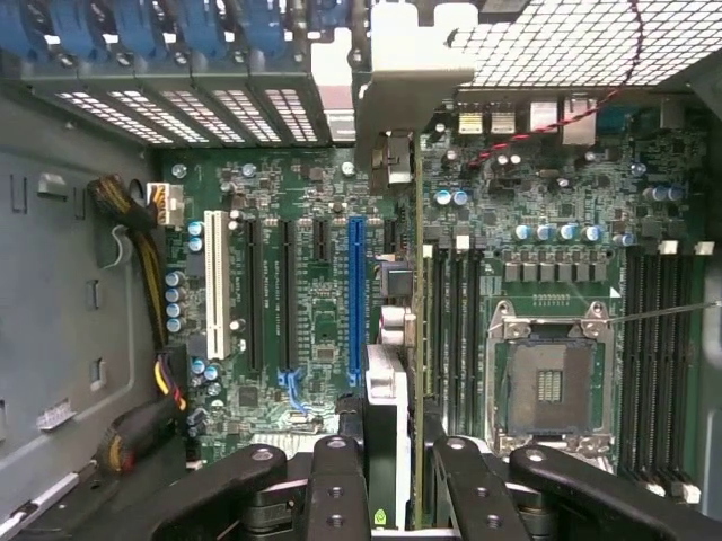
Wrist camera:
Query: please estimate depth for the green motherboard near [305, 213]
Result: 26.5 cm
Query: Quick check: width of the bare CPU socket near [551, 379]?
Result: 5.0 cm
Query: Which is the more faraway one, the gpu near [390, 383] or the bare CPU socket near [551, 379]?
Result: the bare CPU socket
